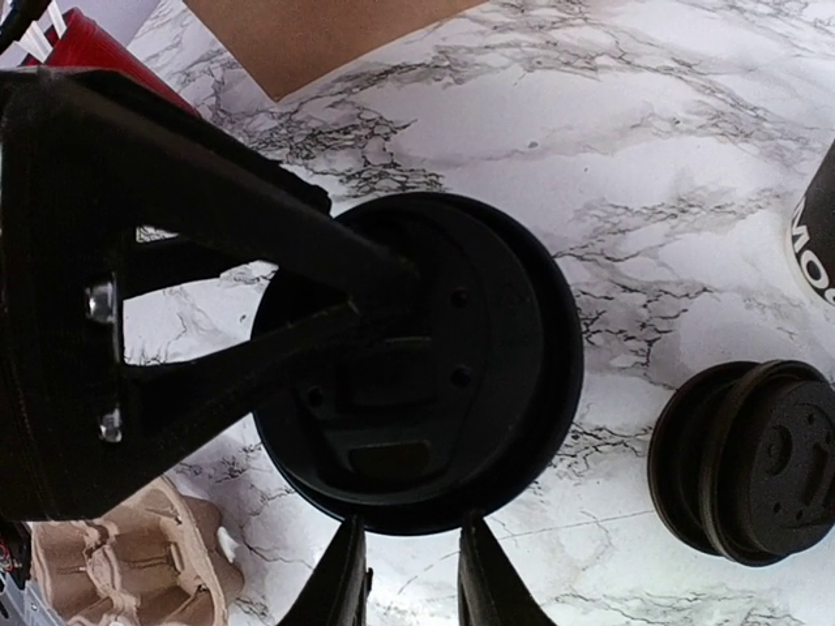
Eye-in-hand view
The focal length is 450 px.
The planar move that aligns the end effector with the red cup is 21.9 centimetres to the left and 15.4 centimetres up.
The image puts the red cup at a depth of 21.6 centimetres.
